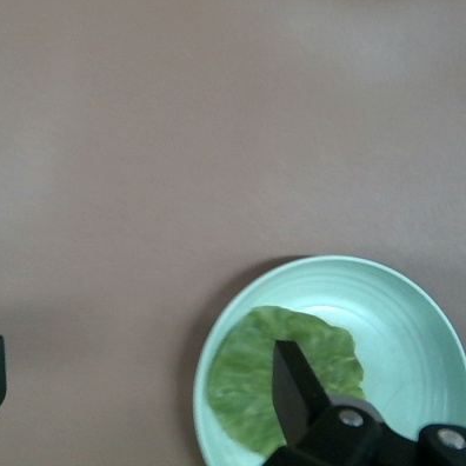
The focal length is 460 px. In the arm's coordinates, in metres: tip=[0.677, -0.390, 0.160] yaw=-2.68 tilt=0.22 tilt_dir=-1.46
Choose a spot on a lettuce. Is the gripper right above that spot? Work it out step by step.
Lettuce: pixel (250, 373)
Where the gripper would land: (137, 303)
Offset right in the image ≈ 0.077 m
Offset up in the image ≈ -0.049 m
Image right, in the arm's axes = (cos(yaw), sin(yaw)) = (cos(-2.68), sin(-2.68)) = (-0.895, -0.445)
Image up, in the arm's axes = (-sin(yaw), cos(yaw)) = (0.445, -0.895)
Move = offset right × image right + offset up × image up = 0.077 × (-0.895, -0.445) + (-0.049) × (0.445, -0.895) = (-0.091, 0.010) m
New position = tip + move = (0.677, -0.390) + (-0.091, 0.010) = (0.586, -0.380) m
Length of the move = √((-0.091)² + 0.010²) = 0.092 m
Lined up (within 0.02 m)? 0.092 ≥ 0.02, so no
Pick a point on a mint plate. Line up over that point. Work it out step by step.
Mint plate: pixel (412, 331)
Where the gripper would land: (137, 303)
Offset right in the image ≈ 0.198 m
Offset up in the image ≈ -0.025 m
Image right, in the arm's axes = (cos(yaw), sin(yaw)) = (cos(-2.68), sin(-2.68)) = (-0.895, -0.445)
Image up, in the arm's axes = (-sin(yaw), cos(yaw)) = (0.445, -0.895)
Move = offset right × image right + offset up × image up = 0.198 × (-0.895, -0.445) + (-0.025) × (0.445, -0.895) = (-0.188, -0.066) m
New position = tip + move = (0.677, -0.390) + (-0.188, -0.066) = (0.489, -0.456) m
Length of the move = √((-0.188)² + (-0.066)²) = 0.199 m
Already lined up (within 0.02 m)? 0.199 ≥ 0.02, so no
